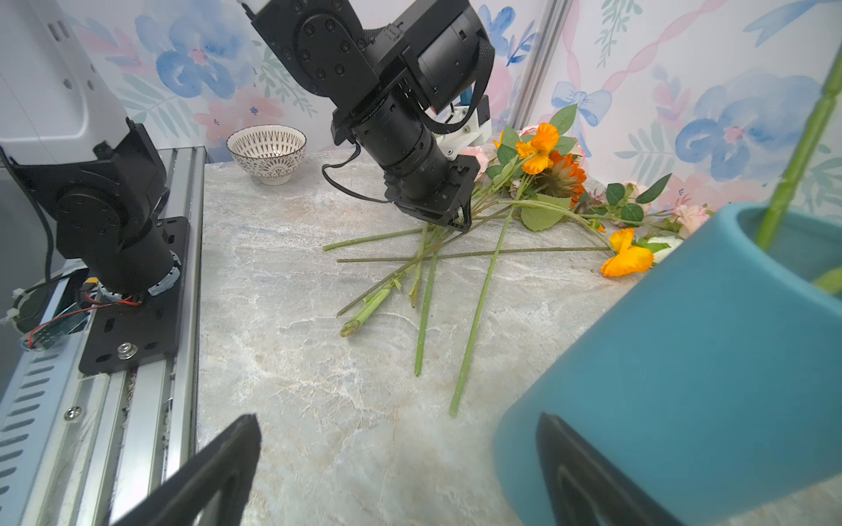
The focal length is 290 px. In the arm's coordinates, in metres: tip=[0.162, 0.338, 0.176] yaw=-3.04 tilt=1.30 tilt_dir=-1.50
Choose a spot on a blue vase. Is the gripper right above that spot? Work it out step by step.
Blue vase: at (683, 364)
Spot straight below the gripper: (371, 525)
Error right in the picture ≈ 0.105 m
Error up in the picture ≈ 0.020 m
Picture right, in the arm's axes = (cos(yaw), sin(yaw)) = (cos(-3.04), sin(-3.04)) = (-0.995, -0.101)
Picture up, in the arm's axes = (-sin(yaw), cos(yaw)) = (0.101, -0.995)
Move = error right · picture right + error up · picture up = 0.105 · (-0.995, -0.101) + 0.020 · (0.101, -0.995) = (-0.102, -0.031) m
Target = tip + move = (0.162, 0.338) + (-0.102, -0.031) = (0.060, 0.307) m
Length of the move = √((-0.102)² + (-0.031)²) = 0.107 m
Lined up (within 0.02 m)? 0.107 ≥ 0.02, so no
